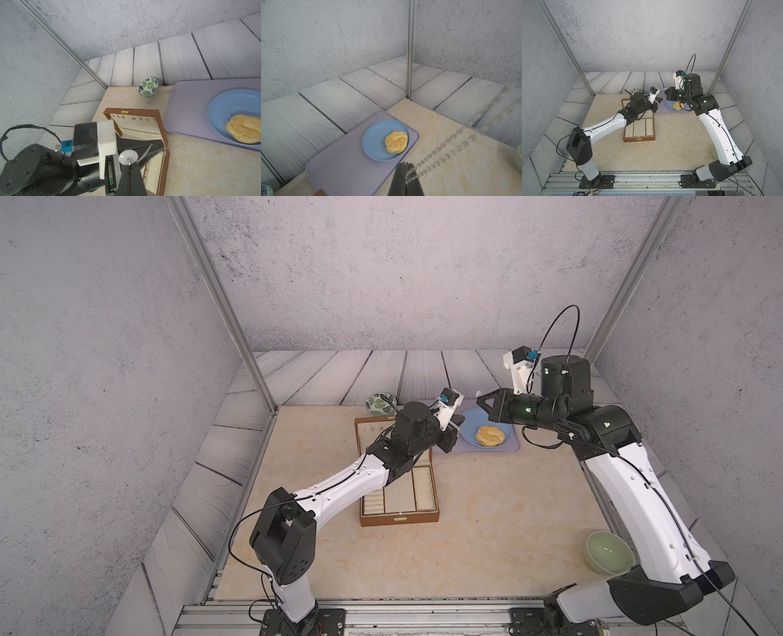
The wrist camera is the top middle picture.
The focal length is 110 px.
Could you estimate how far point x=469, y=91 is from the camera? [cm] 56.6 cm
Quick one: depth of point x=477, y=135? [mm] 451 mm
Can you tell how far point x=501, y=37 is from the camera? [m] 0.526 m
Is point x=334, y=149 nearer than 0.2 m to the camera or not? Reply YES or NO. NO
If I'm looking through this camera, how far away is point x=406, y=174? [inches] 3.2 in
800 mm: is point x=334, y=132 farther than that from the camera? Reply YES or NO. NO
